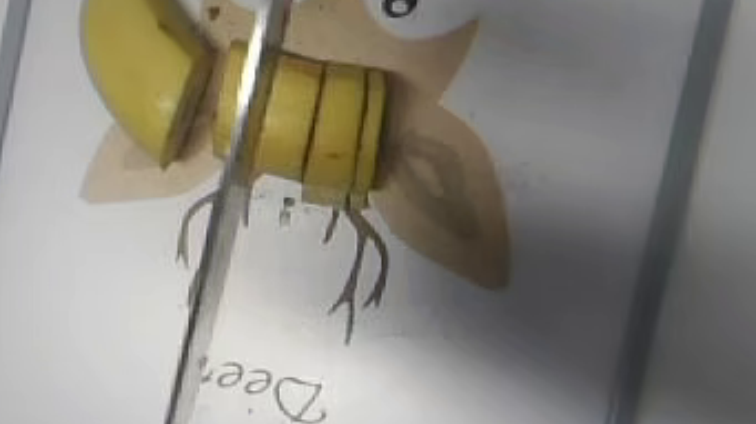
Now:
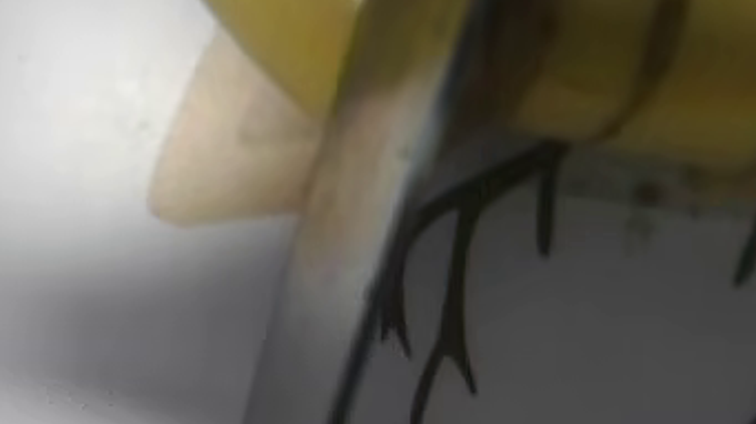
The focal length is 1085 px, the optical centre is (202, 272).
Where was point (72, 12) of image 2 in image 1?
[58, 108]
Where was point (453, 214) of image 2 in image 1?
[209, 205]
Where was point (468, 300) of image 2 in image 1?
[213, 244]
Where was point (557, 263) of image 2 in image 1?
[251, 229]
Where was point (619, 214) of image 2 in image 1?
[275, 209]
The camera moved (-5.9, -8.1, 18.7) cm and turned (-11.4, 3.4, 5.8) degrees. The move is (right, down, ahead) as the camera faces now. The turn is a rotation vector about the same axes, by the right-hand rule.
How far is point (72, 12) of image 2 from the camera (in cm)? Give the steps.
Same point in image 1: (58, 108)
Lens distortion: small
Corrected for the turn = (58, 108) rotated by (11.4, -3.4, -5.8) degrees = (-46, -105)
Parallax in x = -46 - 72 = -118 px
Pixels from centre = -46 - 202 = -248 px
Depth = (focal length * move right - pixels from centre * move ahead) / parallax = (1085 * (-5.9) - (-248) * 18.7) / (-118) = (-6401.5 - (-4637.6)) / (-118) = -1763.9 / (-118) = 14.9 cm
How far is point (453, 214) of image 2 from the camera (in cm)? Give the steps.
Same point in image 1: (209, 205)
Lens distortion: small
Corrected for the turn = (209, 205) rotated by (11.4, -3.4, -5.8) degrees = (125, -14)
Parallax in x = 125 - 453 = -328 px
Pixels from centre = 125 - 202 = -77 px
Depth = (focal length * move right - pixels from centre * move ahead) / parallax = (1085 * (-5.9) - (-77) * 18.7) / (-328) = (-6401.5 - (-1439.9)) / (-328) = -4961.6 / (-328) = 15.1 cm
